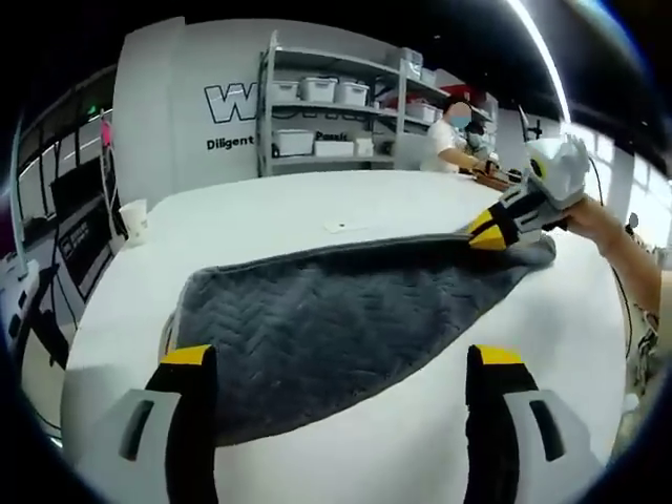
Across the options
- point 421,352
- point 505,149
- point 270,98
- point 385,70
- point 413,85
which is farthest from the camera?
point 505,149

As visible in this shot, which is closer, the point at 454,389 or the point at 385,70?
the point at 454,389

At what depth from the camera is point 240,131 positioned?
2006mm

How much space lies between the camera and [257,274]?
231 mm

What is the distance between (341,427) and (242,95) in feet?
8.863

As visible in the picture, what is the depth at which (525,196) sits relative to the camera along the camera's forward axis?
20.1cm

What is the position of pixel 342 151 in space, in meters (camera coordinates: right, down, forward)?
(0.023, -1.117, 2.320)

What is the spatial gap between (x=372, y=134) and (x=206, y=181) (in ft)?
7.080

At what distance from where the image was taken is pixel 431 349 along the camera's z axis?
0.176m

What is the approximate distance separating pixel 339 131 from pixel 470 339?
9.486 ft

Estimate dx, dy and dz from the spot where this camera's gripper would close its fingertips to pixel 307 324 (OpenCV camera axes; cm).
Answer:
(-2.8, 1.5, 6.7)

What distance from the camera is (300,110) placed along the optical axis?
2205 mm

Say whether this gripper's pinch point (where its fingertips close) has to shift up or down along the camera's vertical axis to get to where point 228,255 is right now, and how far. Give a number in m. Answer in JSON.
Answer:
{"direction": "up", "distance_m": 0.044}

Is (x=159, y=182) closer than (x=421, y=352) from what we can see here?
No

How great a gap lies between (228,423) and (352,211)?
45.4 cm

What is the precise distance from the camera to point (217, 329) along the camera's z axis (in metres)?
0.174

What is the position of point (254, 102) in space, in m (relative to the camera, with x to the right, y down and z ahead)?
(-0.946, -1.641, 1.914)

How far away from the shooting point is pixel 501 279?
0.876 ft

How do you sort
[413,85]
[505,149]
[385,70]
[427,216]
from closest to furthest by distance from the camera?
[427,216], [385,70], [413,85], [505,149]

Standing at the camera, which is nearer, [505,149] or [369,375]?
[369,375]

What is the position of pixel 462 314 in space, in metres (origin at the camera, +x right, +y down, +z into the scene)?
(0.134, 0.069, 0.212)

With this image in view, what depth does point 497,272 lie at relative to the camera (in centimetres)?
28.0

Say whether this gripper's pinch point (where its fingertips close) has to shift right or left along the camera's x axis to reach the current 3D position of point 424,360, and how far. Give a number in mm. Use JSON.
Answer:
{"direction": "right", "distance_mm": 76}

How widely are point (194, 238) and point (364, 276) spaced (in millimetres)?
324

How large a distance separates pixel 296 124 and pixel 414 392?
2717 mm

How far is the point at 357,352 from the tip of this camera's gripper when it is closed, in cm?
5.9

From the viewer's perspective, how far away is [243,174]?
88.44 inches
